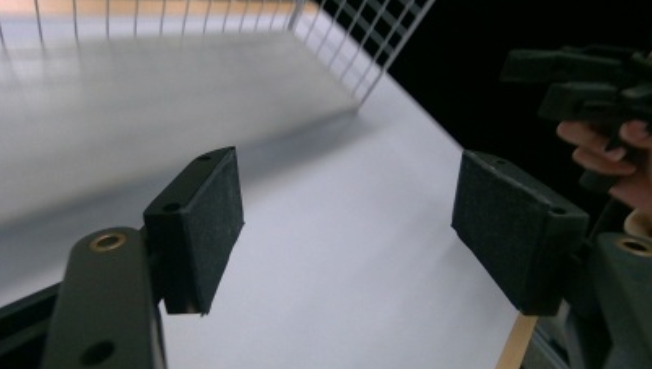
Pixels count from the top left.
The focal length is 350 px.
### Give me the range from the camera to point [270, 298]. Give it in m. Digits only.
0.263

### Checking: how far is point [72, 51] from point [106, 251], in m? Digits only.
0.306

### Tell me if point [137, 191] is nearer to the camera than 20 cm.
no

